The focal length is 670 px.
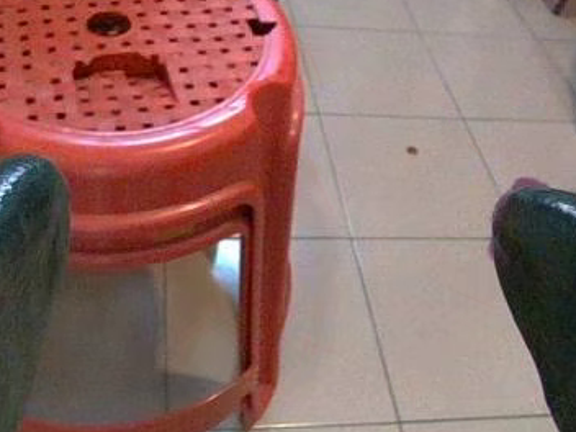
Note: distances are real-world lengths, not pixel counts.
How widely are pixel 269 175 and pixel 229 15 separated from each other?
0.13 m

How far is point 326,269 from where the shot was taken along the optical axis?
0.95 metres

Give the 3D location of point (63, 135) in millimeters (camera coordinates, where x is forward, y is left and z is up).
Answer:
(403, 140, 50)

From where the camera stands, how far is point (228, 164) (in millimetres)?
453

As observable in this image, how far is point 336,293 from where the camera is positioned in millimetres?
933

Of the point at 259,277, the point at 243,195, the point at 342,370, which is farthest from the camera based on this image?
the point at 342,370

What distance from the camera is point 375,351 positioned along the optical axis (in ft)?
2.92

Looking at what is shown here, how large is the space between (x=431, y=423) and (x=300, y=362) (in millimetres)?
172

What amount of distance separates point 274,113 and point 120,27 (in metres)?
0.14

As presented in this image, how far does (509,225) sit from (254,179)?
1.274 feet

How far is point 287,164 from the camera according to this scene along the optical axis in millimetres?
524

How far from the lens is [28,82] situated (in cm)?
43.0

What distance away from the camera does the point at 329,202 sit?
40.59 inches

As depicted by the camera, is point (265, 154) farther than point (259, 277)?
No

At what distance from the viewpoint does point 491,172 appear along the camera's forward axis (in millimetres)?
1136

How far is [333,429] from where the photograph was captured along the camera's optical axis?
0.82 meters

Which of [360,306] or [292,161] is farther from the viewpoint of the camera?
[360,306]

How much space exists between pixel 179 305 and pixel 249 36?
1.521 ft

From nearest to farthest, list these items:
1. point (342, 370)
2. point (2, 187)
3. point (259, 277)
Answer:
point (2, 187) → point (259, 277) → point (342, 370)

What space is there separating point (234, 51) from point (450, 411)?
0.57m

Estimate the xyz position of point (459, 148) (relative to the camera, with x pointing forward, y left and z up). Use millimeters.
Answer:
(1162, -292, 118)

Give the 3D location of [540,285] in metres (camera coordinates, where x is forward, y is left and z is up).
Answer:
(0.093, -0.034, -0.009)

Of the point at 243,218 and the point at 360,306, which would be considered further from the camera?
the point at 360,306
